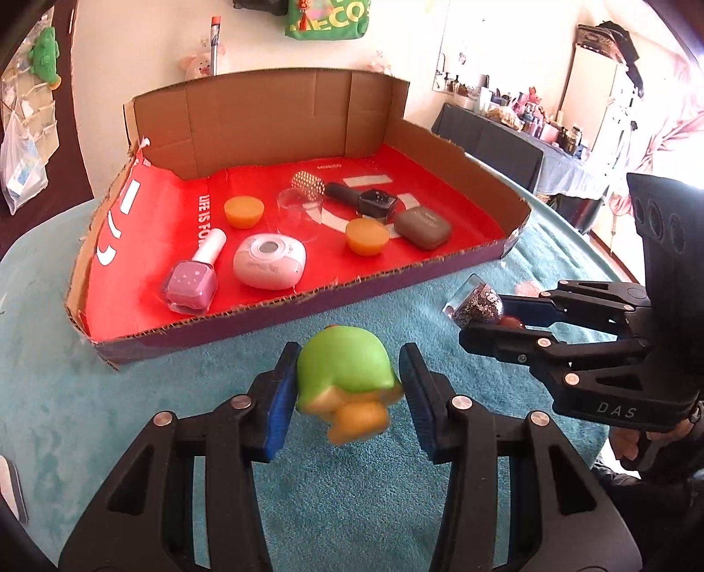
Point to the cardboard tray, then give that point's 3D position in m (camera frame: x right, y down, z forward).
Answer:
[282, 308], at (-0.037, 0.015, 0.147)

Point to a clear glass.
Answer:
(299, 214)

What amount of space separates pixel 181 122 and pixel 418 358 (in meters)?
0.35

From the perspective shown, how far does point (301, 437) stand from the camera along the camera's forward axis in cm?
12.6

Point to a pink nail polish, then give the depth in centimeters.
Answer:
(194, 275), 16.4 centimeters

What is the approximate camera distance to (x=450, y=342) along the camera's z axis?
181 millimetres

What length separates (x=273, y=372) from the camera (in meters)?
0.09

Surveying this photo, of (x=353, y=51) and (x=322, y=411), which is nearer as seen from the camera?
(x=322, y=411)

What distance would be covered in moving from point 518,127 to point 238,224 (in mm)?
1513

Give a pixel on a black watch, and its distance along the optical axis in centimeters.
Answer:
[374, 203], 25.4 centimeters

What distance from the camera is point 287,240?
7.66 inches

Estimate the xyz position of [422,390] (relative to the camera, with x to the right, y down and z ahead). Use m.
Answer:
(0.024, 0.037, 0.084)

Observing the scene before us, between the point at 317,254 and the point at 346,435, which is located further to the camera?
the point at 317,254

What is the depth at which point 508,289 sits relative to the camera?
0.23m

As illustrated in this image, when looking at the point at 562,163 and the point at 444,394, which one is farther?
the point at 562,163

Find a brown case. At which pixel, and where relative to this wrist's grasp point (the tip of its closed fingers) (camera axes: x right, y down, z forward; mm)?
(423,227), offset (67, -84, 109)

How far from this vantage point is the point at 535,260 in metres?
0.27

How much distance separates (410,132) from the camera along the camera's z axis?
32.4 centimetres

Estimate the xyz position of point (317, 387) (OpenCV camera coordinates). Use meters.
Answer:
(-0.011, 0.037, 0.089)

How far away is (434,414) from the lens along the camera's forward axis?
0.07m

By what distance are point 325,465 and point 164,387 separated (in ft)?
0.35

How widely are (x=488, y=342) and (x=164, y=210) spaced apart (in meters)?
0.30

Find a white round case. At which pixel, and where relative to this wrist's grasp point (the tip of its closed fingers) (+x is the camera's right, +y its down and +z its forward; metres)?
[269, 261], offset (-0.053, -0.048, 0.045)
